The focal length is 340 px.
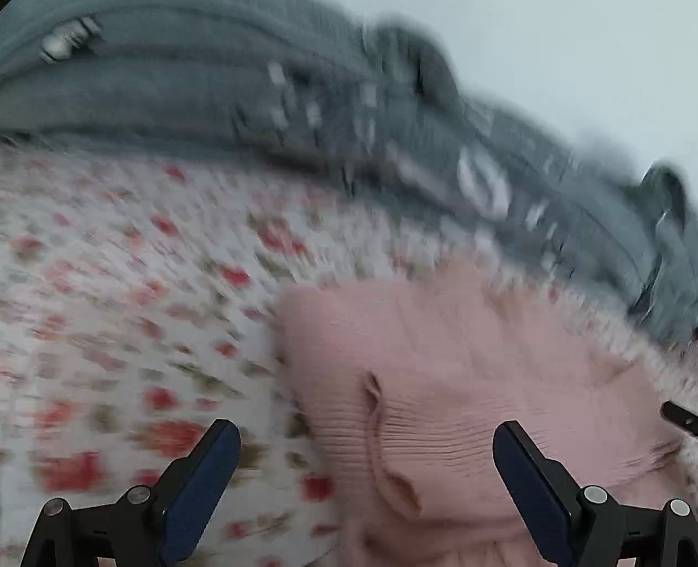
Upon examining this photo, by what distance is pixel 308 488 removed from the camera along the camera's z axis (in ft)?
0.397

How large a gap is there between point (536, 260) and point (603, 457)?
315mm

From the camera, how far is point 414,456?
0.121m

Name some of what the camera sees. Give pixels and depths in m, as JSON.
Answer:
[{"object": "sweater", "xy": [461, 389], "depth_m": 0.164}]

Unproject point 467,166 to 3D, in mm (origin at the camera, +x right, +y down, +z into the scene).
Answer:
(134, -139, 364)

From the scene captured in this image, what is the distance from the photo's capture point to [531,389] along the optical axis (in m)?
0.203

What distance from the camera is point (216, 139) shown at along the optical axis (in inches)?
13.08

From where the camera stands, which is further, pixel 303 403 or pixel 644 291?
pixel 644 291

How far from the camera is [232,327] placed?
17.9cm

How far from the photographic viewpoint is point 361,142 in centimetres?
33.9

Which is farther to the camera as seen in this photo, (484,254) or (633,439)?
(484,254)

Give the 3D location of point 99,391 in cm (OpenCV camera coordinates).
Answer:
(-11.1, 4.2, 11.5)

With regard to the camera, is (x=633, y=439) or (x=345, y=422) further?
(x=633, y=439)

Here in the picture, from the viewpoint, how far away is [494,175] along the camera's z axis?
0.381m

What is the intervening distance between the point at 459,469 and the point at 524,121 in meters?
0.721

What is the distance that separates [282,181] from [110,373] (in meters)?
0.296

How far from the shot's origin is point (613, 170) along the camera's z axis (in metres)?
0.697

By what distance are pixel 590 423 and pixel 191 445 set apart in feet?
0.881
